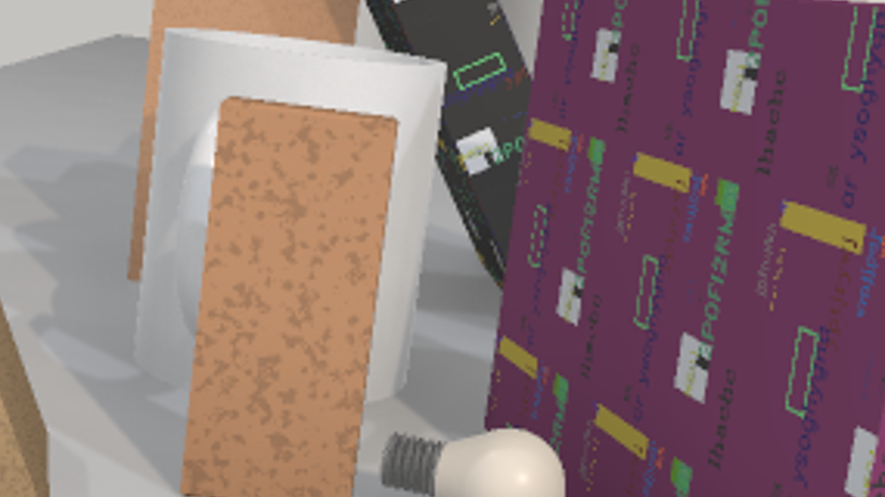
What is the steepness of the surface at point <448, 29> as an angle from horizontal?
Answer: Approximately 90°
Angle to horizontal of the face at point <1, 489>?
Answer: Approximately 90°
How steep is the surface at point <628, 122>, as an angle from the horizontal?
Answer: Approximately 90°
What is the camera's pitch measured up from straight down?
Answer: Approximately 80°
